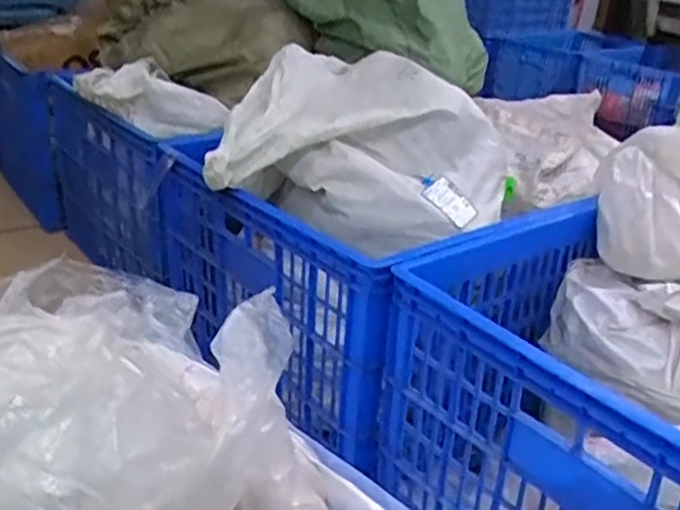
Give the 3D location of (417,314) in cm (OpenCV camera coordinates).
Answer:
(11.3, 8.8, 105.0)

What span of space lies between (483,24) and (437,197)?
0.987 m

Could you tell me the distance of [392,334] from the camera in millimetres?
1112

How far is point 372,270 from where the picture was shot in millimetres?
1073

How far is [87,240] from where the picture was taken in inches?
73.72

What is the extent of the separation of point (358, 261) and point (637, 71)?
53.34 inches

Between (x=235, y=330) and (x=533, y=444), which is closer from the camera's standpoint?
(x=235, y=330)

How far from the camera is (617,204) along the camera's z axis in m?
1.237

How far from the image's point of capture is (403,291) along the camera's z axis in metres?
1.056

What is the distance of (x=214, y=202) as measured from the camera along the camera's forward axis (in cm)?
135.1

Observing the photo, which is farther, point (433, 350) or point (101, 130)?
point (101, 130)

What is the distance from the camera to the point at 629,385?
116.4 centimetres

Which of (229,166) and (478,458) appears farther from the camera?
(229,166)

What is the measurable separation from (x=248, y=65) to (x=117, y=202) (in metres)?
0.456

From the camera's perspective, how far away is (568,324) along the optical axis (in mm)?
1279

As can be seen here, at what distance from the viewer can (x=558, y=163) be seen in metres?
1.516

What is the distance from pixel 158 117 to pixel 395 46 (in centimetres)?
57.8

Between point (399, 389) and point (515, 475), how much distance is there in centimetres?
22.6

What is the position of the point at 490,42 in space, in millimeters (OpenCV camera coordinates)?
(457, -646, 2180)

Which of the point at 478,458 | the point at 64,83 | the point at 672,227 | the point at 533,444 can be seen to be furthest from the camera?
the point at 64,83

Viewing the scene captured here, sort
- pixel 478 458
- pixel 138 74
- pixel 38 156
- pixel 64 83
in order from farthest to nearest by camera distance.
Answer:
1. pixel 38 156
2. pixel 64 83
3. pixel 138 74
4. pixel 478 458

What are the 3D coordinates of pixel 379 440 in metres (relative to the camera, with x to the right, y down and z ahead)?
(0.066, 0.310, 1.195)

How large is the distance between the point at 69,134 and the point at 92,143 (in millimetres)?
136
